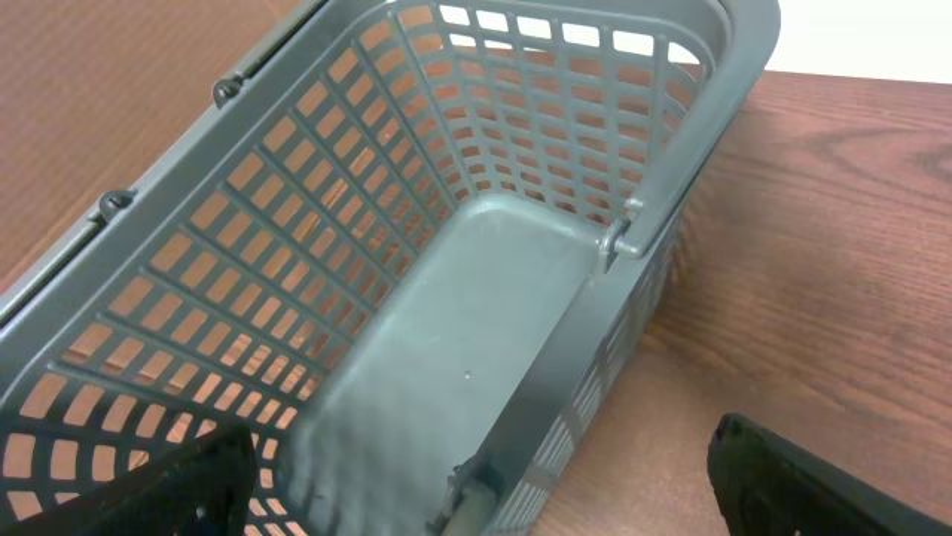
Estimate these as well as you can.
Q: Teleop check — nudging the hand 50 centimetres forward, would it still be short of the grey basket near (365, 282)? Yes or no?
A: no
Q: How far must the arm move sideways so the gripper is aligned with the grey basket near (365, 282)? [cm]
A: 11.1 centimetres to the left, more or less.
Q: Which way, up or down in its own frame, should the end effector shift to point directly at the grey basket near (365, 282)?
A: It's down in the gripper's frame.
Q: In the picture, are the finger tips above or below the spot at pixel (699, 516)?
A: In the picture, the finger tips are above the spot at pixel (699, 516).
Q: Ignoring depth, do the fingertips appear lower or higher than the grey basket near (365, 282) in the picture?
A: The fingertips are lower in the picture.
